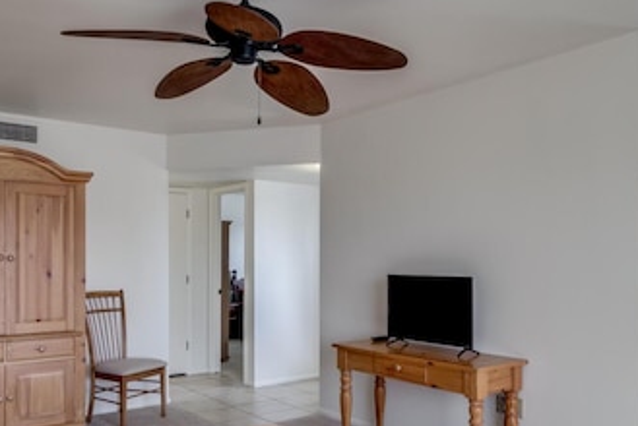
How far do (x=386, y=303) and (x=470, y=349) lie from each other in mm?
953

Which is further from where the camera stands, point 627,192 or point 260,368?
point 260,368

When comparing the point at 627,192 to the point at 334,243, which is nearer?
the point at 627,192

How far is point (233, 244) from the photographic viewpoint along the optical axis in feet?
34.1

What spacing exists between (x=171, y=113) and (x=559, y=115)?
9.44 ft

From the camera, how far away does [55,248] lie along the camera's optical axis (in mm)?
4585

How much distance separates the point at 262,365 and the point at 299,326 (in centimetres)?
60

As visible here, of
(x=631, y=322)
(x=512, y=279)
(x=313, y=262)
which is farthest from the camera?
(x=313, y=262)

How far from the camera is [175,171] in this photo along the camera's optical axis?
5.76 meters

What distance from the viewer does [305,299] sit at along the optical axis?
22.0 ft

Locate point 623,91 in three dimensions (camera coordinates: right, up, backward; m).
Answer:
(1.53, 0.60, -3.13)

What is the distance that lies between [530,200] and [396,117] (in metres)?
1.32

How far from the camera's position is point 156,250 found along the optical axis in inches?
223

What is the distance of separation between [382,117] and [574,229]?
179 cm

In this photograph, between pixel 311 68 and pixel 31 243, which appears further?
pixel 31 243

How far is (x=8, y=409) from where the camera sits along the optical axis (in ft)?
14.1

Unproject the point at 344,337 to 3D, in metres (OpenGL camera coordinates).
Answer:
(0.20, -1.00, -4.91)

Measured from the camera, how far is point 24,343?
173 inches

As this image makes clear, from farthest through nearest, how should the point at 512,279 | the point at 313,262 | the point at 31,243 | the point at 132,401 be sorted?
the point at 313,262
the point at 132,401
the point at 31,243
the point at 512,279

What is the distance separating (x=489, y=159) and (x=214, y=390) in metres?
3.81

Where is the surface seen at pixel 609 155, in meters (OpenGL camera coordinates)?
(1.49, 0.29, -3.17)

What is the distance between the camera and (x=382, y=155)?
15.2ft

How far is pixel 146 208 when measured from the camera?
222 inches
